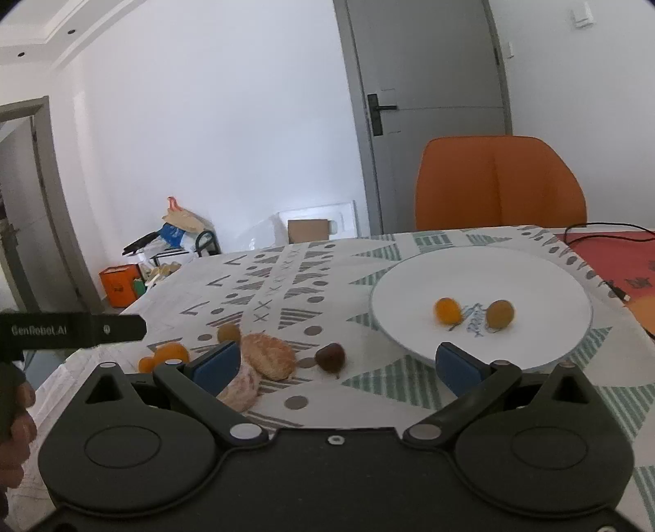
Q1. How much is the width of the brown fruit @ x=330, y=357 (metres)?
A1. 0.025 metres

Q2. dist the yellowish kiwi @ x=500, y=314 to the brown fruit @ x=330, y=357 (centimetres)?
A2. 15.1 centimetres

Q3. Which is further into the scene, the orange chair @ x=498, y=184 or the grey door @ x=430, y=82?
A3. the grey door

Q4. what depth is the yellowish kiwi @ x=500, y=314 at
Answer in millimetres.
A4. 238 millimetres

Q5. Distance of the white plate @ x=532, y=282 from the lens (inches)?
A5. 10.6 inches

